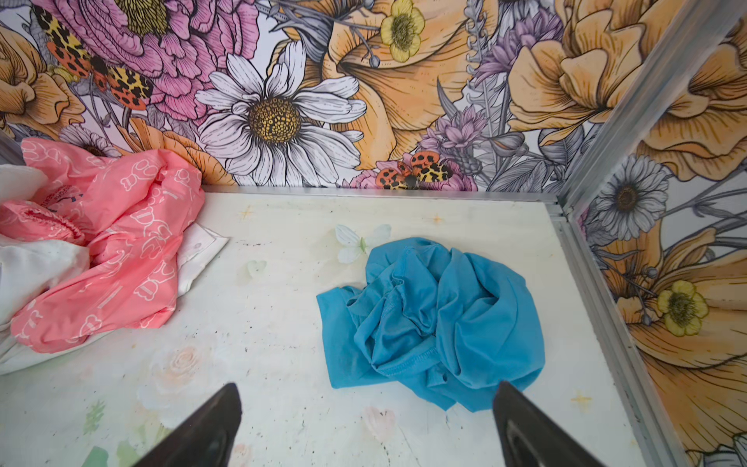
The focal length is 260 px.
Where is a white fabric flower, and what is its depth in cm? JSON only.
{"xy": [270, 148], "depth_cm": 52.1}
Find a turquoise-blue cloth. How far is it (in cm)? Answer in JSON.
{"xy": [439, 326], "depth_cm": 29.2}
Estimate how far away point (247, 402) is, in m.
0.333
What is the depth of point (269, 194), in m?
0.561
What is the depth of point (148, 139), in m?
0.537
